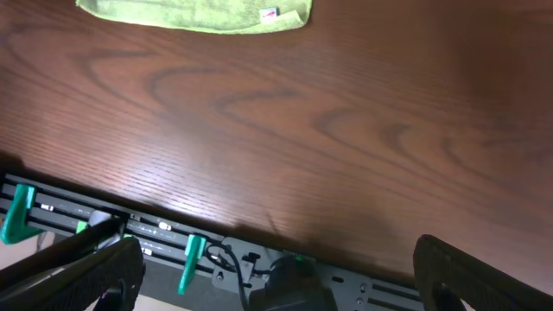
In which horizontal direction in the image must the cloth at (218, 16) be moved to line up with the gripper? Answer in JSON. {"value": "right"}
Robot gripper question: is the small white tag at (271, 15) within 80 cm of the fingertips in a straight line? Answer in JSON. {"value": true}
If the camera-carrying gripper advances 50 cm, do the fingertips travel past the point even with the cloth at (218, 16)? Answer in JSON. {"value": true}
